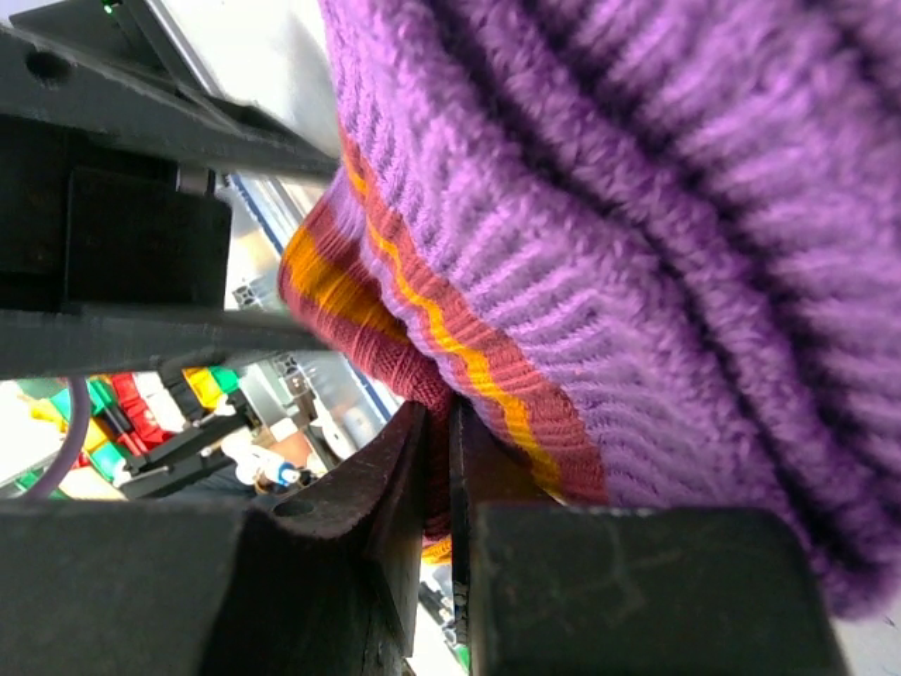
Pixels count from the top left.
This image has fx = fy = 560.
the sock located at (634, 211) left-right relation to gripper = Right.
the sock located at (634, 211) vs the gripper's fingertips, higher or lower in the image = Higher.
